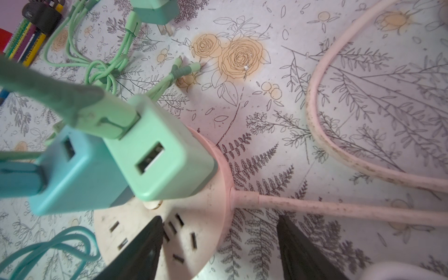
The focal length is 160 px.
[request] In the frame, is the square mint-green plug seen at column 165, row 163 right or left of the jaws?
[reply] left
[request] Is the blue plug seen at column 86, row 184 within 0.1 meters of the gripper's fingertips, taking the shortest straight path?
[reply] yep
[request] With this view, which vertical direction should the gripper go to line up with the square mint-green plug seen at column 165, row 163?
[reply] up
